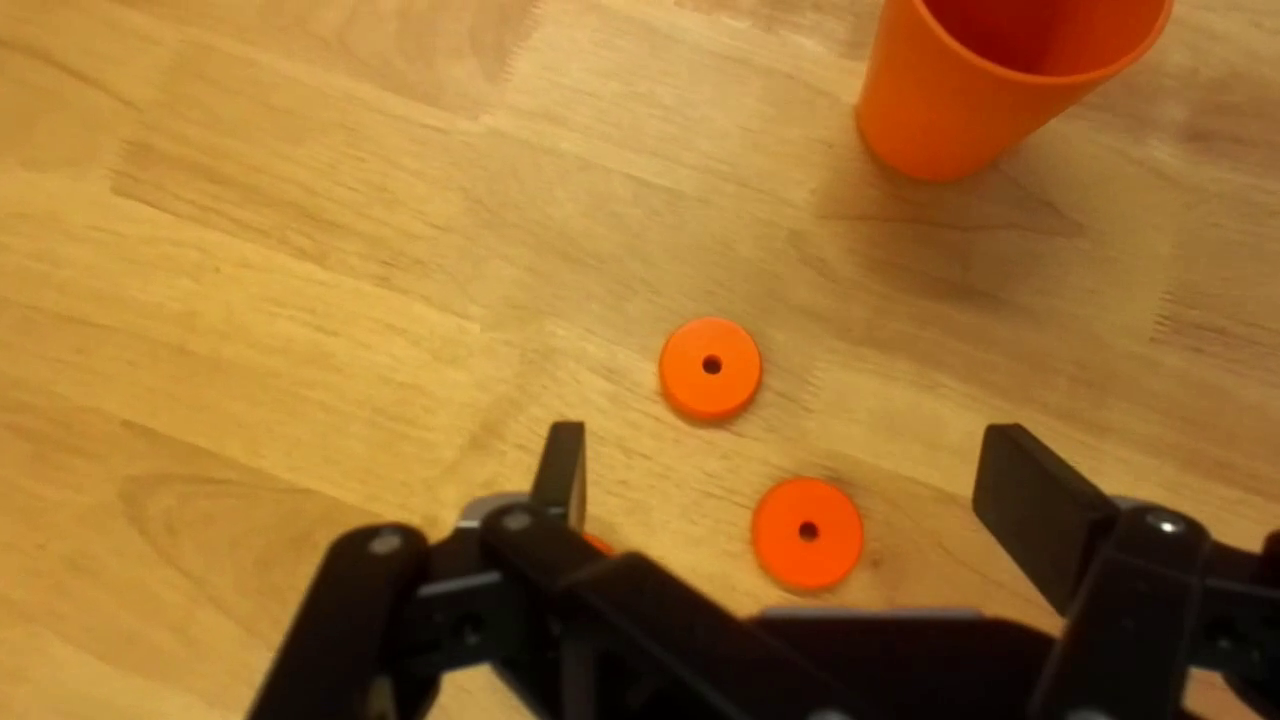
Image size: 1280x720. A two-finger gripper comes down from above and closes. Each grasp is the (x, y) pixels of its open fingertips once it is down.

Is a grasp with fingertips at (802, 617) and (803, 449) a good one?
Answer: Yes

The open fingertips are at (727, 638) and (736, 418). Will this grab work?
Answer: No

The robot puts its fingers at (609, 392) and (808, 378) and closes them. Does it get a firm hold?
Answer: Yes

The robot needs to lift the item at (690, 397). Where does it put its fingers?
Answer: [[635, 340], [782, 402]]

